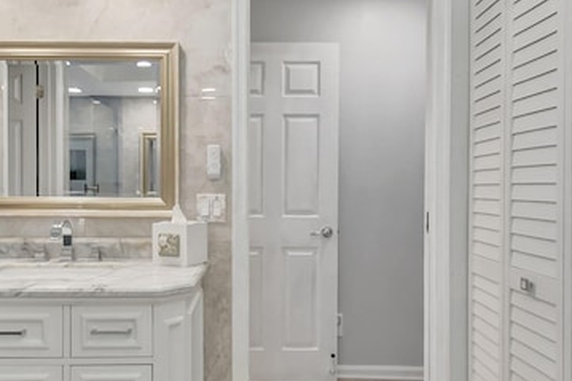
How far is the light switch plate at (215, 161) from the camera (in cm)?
262.3
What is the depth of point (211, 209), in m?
2.65
